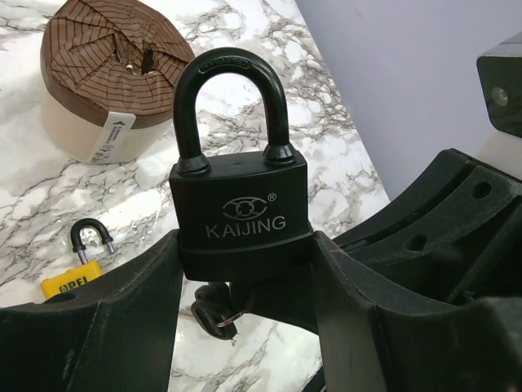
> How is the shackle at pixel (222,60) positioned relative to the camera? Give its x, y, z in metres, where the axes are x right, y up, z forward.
(-0.013, 0.045, 0.103)
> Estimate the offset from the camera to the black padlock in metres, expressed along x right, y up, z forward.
(-0.008, -0.001, 0.118)
